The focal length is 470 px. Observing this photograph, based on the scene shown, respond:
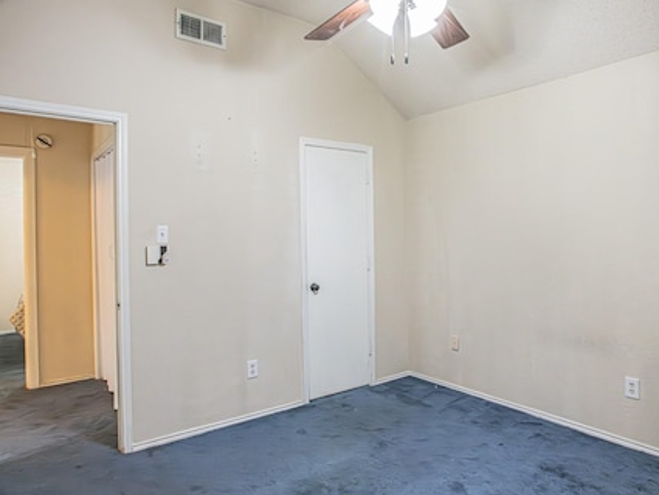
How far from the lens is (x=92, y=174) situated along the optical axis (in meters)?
4.59

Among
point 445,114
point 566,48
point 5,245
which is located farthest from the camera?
point 5,245

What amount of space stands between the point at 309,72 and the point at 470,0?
1.36 m

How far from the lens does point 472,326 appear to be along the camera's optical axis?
3.74 m

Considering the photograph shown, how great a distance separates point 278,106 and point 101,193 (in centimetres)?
180

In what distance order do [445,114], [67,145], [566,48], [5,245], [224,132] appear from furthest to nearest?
[5,245], [67,145], [445,114], [224,132], [566,48]

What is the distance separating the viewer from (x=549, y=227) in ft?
10.3

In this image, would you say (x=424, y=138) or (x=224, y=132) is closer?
(x=224, y=132)

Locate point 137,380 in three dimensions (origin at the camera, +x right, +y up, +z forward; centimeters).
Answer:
(-116, -81, 302)

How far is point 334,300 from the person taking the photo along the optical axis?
3878 millimetres

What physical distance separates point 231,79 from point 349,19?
1.25 metres

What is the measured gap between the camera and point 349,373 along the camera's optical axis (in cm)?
396

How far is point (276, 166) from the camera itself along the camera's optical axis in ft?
11.6

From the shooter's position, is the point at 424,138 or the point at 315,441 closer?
the point at 315,441

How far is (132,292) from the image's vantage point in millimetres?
2994

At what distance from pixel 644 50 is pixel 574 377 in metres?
2.08

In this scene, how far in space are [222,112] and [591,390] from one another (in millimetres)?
3064

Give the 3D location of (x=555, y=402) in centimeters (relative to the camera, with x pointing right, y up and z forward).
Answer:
(156, -106, 316)

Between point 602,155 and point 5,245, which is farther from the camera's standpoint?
point 5,245

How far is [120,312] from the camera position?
2.98m

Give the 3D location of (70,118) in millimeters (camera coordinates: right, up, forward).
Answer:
(-1466, 740, 2805)

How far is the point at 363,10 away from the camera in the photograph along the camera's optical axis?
87.8 inches

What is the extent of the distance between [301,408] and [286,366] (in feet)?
1.10
